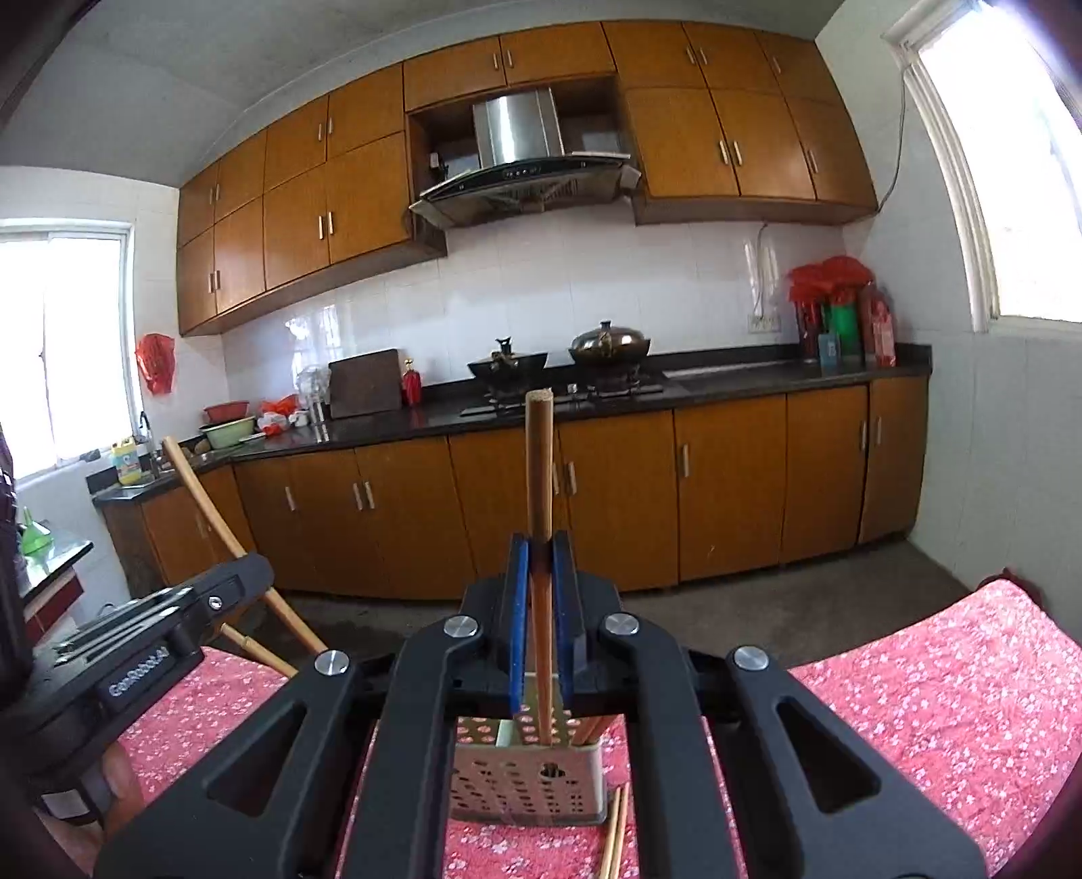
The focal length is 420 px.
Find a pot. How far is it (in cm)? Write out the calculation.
Location: (606, 346)
Opposite edges: (572, 343), (650, 343)
Apparent size = 650 - 572 = 78 px
Real size ~ 29.2 cm
Depth = focal length * real size / apparent size = 420 * 29.2 / 78 = 157.2 cm
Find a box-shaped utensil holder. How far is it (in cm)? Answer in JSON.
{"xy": [505, 779], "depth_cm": 20.8}
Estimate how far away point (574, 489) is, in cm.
140.6
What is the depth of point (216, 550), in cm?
139.4
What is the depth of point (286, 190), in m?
1.452
